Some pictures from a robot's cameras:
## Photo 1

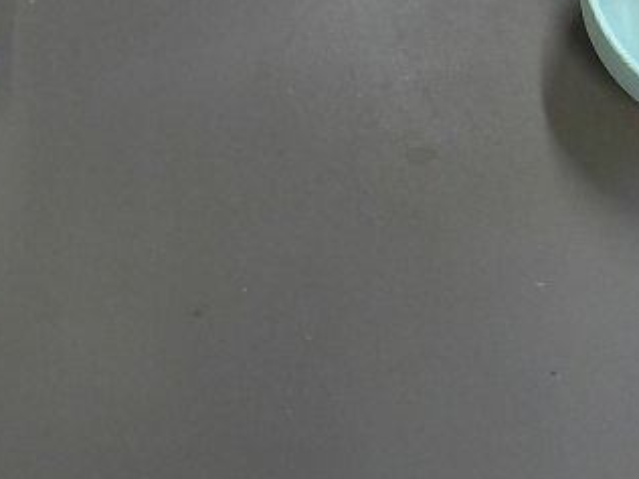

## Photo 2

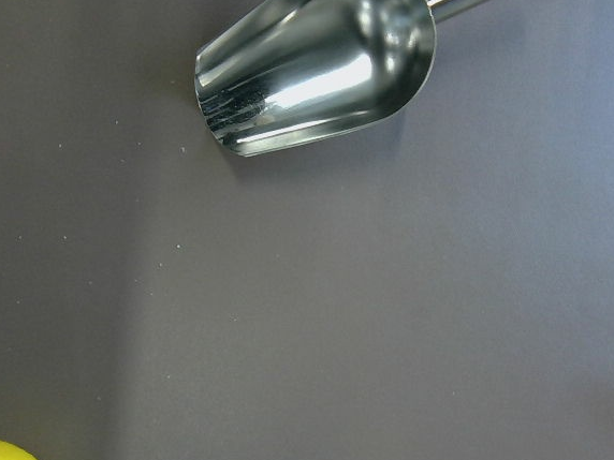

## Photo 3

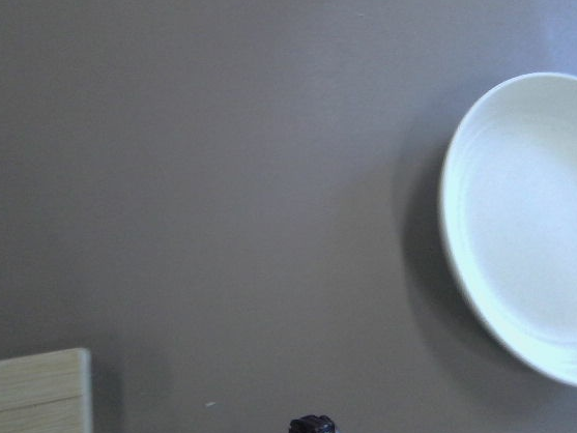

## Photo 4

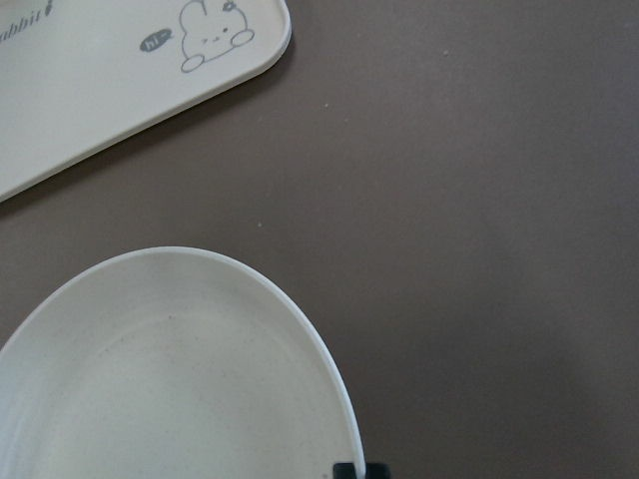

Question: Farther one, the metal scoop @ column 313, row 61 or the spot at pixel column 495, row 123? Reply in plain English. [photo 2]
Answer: I'd go with the spot at pixel column 495, row 123.

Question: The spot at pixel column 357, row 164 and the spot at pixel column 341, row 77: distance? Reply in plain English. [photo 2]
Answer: 6.0 cm or so.

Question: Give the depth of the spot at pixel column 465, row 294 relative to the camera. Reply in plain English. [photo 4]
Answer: Roughly 24.2 cm from the viewpoint.

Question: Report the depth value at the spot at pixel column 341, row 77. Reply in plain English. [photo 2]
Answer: Roughly 30.0 cm.

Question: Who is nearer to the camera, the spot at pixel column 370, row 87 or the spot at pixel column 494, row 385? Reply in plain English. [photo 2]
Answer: That's the spot at pixel column 370, row 87.

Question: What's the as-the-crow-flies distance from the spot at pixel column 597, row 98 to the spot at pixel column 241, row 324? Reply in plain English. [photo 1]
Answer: approx 17.6 cm

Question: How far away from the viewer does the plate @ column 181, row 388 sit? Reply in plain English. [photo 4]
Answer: 21.0 cm or so.

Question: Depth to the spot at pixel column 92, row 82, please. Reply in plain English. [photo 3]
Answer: 26.7 cm from the camera.

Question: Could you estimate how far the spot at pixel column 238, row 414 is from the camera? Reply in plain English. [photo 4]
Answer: The camera is 20.2 cm from the spot at pixel column 238, row 414.

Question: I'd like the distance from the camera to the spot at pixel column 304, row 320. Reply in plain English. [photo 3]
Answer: It's about 26.2 cm away.

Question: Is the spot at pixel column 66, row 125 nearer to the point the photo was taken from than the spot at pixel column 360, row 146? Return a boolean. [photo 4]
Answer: false

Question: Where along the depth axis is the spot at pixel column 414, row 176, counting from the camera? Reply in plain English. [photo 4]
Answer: The depth is 26.7 cm.

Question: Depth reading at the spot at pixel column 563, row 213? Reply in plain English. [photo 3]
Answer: Roughly 32.7 cm.

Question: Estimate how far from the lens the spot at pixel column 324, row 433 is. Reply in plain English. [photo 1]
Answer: Depth: 36.6 cm.

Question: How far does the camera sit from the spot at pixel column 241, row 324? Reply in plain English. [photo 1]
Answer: Its depth is about 37.5 cm.

